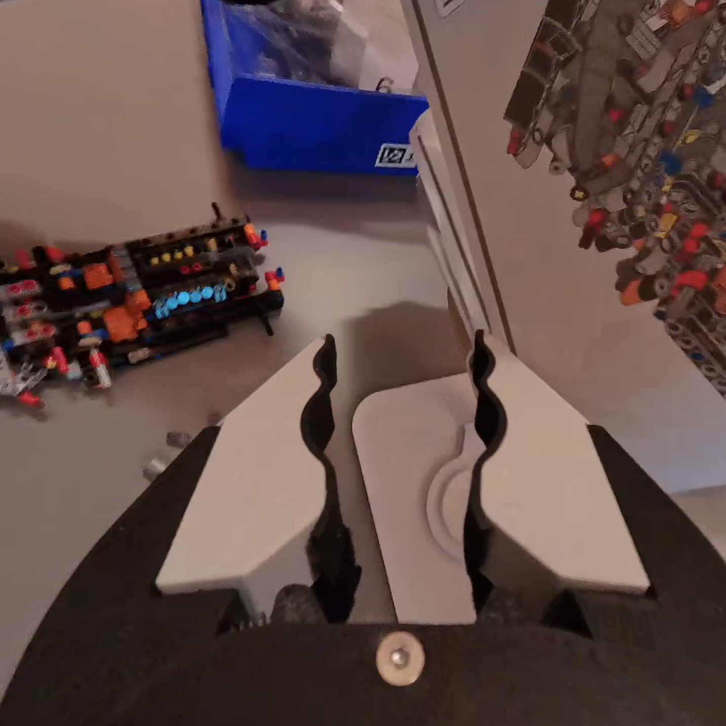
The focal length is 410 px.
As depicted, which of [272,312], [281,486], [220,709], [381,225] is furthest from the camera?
[381,225]

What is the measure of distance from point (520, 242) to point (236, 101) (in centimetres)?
25.8

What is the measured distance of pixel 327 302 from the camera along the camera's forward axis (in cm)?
36.6

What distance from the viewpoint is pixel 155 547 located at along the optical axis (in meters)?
0.069

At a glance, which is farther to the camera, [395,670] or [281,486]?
[281,486]

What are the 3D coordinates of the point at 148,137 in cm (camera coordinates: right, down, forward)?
(-17.7, -19.0, 37.3)

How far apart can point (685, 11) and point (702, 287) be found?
0.066 metres

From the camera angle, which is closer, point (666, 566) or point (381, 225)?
point (666, 566)

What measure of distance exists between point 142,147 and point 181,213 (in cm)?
6.6

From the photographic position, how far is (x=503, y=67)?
0.125 metres

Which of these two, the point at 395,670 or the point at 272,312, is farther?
the point at 272,312

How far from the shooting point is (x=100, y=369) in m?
0.292

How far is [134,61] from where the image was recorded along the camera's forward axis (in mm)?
389

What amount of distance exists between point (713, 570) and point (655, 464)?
0.085m

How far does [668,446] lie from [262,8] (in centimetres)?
42.1

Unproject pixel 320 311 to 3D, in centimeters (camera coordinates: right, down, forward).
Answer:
(-3.4, -4.4, 36.3)

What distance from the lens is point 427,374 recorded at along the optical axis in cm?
36.7

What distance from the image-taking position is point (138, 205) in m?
0.355

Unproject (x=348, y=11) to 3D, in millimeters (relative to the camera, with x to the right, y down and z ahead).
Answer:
(-9, -273, 330)

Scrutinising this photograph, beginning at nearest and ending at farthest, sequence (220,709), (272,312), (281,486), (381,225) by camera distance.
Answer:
(220,709), (281,486), (272,312), (381,225)

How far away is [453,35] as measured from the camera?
132 millimetres

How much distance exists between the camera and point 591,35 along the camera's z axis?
0.107m

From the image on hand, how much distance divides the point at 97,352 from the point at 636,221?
12.42 inches
